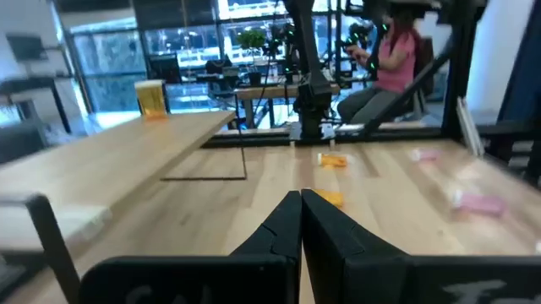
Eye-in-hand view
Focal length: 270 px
**Which sits further from the lens, the spot at pixel (218, 89) or the spot at pixel (428, 191)?**
The spot at pixel (218, 89)

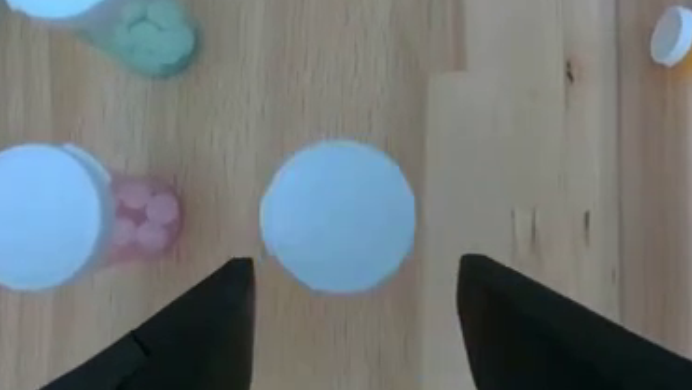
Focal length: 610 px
**Which sits further from the lens, the pink bottle at (340, 217) or the spot at pixel (631, 193)?**
The spot at pixel (631, 193)

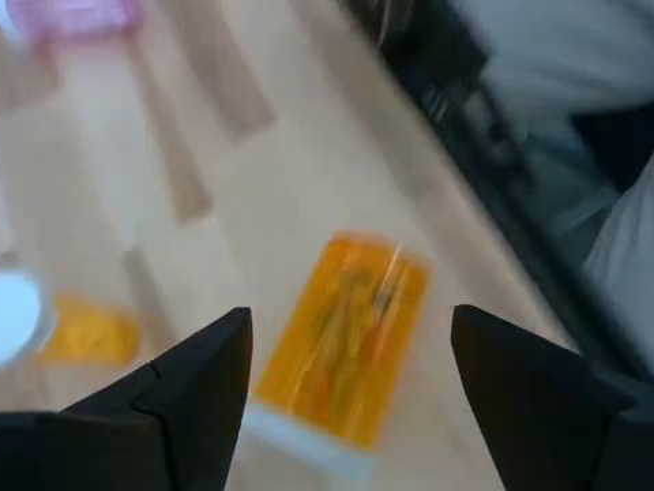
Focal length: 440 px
**Which sits further from the lens, the large orange medicine bottle at (341, 340) or the spot at pixel (181, 389)?**
The large orange medicine bottle at (341, 340)

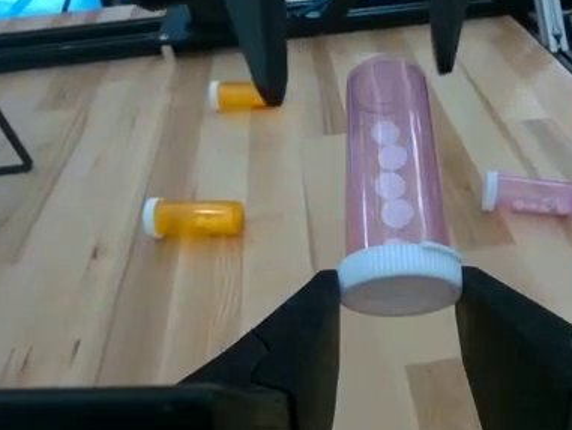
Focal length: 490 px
**Which sits further from the lens, the spot at pixel (231, 151) or the spot at pixel (183, 334)?**
The spot at pixel (231, 151)

